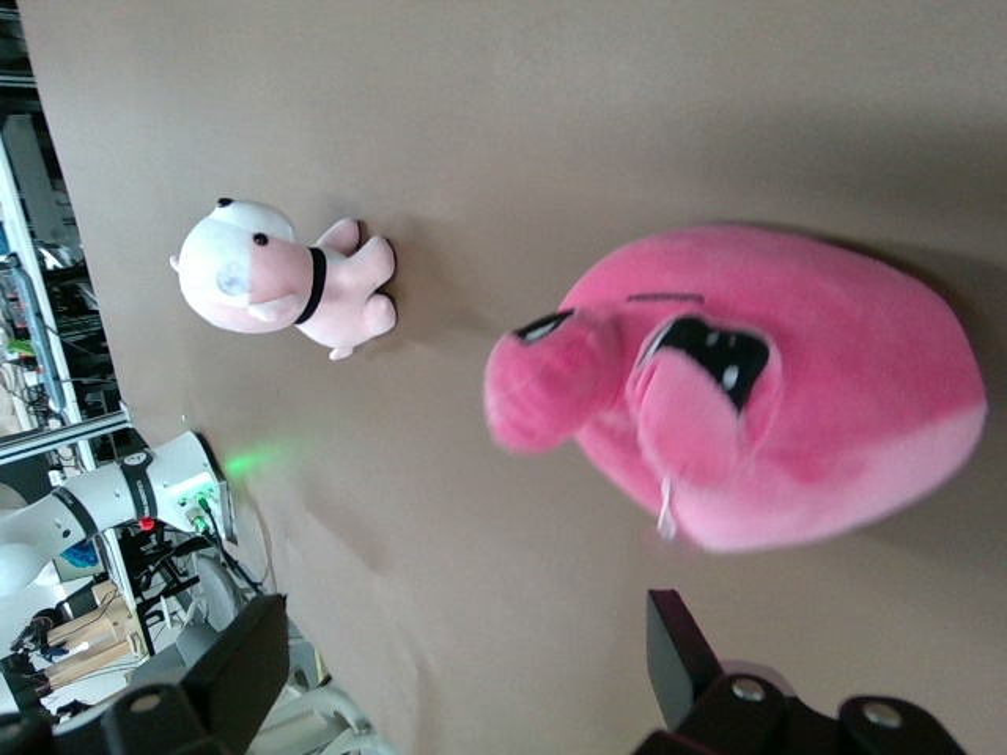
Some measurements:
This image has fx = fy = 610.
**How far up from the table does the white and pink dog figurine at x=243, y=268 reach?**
17.0 cm

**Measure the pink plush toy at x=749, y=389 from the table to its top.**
18.2 cm

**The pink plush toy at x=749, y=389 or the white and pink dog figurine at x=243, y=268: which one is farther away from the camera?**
the white and pink dog figurine

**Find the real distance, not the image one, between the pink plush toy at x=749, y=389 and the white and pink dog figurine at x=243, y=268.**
40.8 cm

